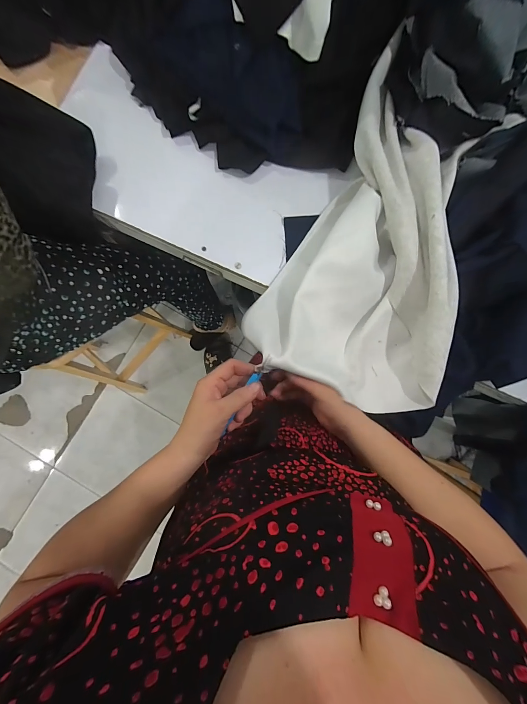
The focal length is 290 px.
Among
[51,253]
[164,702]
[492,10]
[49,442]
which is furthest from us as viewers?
[49,442]

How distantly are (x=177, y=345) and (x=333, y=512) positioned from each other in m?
1.083

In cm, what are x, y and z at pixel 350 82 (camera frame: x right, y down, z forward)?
(14.6, -45.4, 48.5)

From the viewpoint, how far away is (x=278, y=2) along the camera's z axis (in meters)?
0.369

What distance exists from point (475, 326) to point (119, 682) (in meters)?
0.498

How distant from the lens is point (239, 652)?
0.507 ft

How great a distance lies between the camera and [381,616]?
182mm

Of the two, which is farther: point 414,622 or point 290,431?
point 290,431

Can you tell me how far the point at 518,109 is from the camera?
1.548 ft

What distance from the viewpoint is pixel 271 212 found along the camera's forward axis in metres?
0.539

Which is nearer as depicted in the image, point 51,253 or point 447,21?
point 447,21

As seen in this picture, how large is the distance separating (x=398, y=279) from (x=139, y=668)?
0.438 metres

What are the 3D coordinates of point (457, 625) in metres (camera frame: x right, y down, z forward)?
(0.117, 0.164, 0.172)

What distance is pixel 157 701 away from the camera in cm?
12.8

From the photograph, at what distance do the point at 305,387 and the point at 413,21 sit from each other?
59.8cm

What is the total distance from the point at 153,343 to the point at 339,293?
0.848m

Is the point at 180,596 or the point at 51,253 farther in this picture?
the point at 51,253

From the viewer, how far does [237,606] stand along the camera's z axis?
0.162 m

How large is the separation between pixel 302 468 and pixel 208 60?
58.7 centimetres

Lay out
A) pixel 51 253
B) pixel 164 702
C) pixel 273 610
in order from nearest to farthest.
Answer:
pixel 164 702
pixel 273 610
pixel 51 253

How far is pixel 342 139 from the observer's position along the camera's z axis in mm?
510

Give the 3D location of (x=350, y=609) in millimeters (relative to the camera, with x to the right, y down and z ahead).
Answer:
(54, 158, 177)

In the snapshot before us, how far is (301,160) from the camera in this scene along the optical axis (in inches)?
20.05
